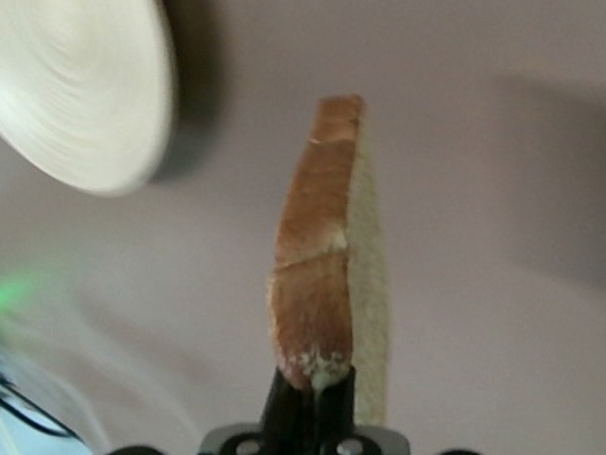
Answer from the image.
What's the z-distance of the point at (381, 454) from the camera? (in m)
0.120m.
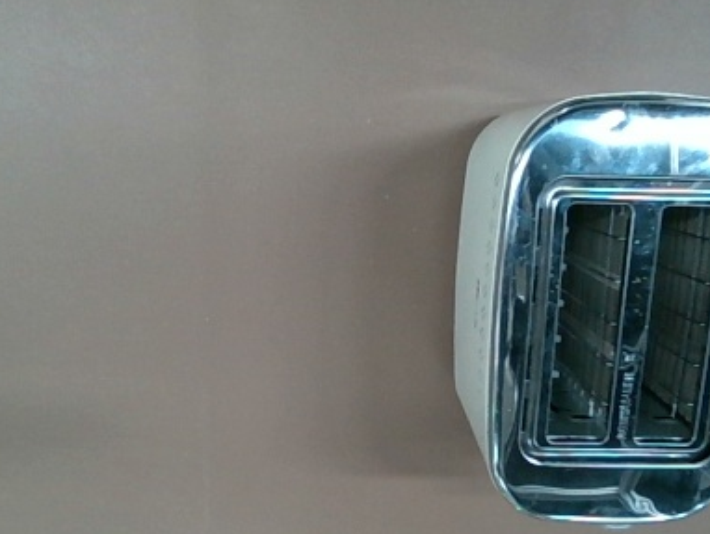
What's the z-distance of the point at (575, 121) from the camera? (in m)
0.383m.
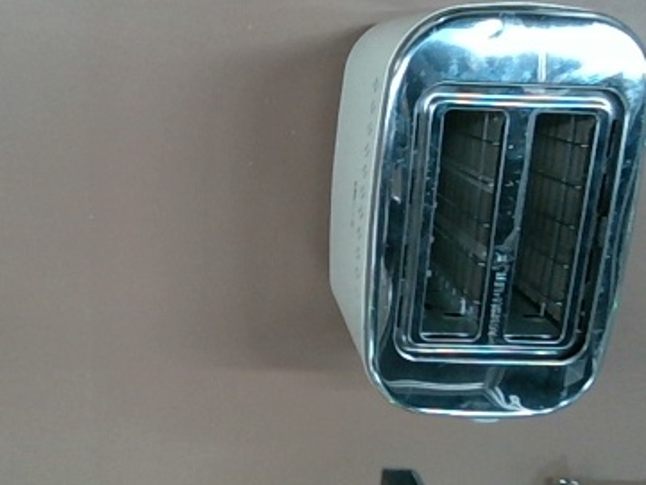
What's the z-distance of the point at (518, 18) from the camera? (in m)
0.390m.
